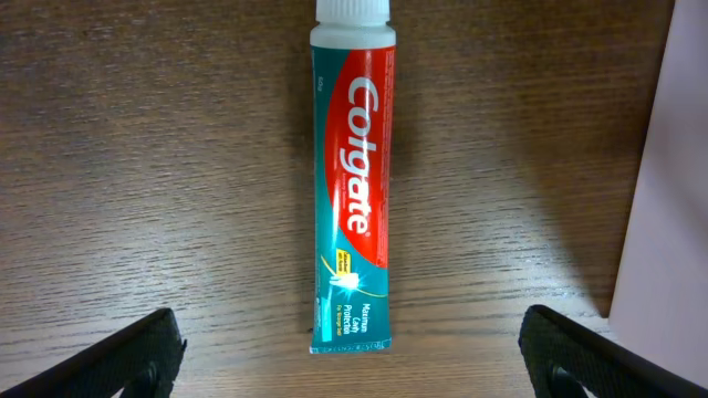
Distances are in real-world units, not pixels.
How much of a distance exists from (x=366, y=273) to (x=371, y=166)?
4.0 centimetres

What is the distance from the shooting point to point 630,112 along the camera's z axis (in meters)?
0.110

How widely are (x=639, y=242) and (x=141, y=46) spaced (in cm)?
17.4

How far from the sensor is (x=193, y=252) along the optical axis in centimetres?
13.6

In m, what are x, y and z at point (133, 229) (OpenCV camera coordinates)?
(-0.082, 0.011, 0.132)

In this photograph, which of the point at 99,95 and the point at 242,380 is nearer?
the point at 99,95

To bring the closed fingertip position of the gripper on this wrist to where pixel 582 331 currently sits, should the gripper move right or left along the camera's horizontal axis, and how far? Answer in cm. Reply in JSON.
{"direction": "right", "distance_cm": 4.9}

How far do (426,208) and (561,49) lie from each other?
0.063 m

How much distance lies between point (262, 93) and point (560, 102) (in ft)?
0.298

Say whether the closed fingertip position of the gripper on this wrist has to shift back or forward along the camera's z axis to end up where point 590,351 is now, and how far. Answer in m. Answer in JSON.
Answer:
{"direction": "back", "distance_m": 0.026}

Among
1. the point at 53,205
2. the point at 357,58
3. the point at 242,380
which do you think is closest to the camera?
the point at 357,58

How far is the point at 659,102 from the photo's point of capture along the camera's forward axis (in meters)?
0.107

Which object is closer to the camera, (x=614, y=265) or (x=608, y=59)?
(x=608, y=59)

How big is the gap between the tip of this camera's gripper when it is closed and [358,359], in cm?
7.9

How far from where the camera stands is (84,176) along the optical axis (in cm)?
12.2

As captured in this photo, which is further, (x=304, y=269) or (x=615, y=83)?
(x=304, y=269)

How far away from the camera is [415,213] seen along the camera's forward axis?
0.128 m

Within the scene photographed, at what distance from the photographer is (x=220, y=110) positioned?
0.111 m

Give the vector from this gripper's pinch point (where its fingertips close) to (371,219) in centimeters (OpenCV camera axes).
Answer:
(0.6, -2.8, 1.4)

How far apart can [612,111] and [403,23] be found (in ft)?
0.231

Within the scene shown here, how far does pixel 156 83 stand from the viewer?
0.353 ft

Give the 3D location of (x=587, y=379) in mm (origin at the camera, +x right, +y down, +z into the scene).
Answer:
(46, 36, 70)

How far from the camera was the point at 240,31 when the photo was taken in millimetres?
101

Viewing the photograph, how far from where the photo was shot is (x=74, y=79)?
0.352ft

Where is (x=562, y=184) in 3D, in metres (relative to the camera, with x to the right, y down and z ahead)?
(0.071, -0.005, 0.122)

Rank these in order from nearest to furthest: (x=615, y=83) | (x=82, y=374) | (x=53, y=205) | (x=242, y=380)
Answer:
1. (x=82, y=374)
2. (x=615, y=83)
3. (x=53, y=205)
4. (x=242, y=380)

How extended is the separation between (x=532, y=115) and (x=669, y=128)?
39 mm
